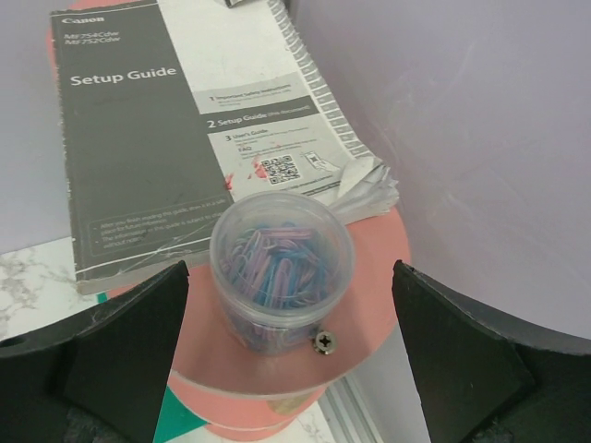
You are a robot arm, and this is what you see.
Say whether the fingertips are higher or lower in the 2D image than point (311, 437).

higher

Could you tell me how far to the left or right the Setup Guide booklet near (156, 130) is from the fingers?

3.3 inches to the left

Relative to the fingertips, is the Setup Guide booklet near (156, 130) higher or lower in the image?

higher

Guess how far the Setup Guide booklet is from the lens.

roughly 9.0 inches

